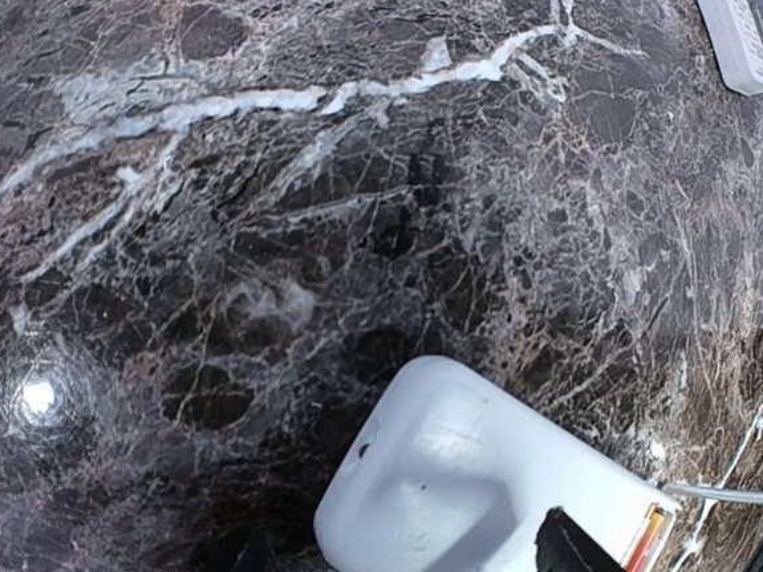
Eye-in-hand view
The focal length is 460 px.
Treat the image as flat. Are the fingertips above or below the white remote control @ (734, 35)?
below

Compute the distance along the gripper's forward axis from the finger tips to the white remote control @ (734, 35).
about 138 millimetres

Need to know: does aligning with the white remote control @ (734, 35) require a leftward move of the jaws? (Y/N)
N

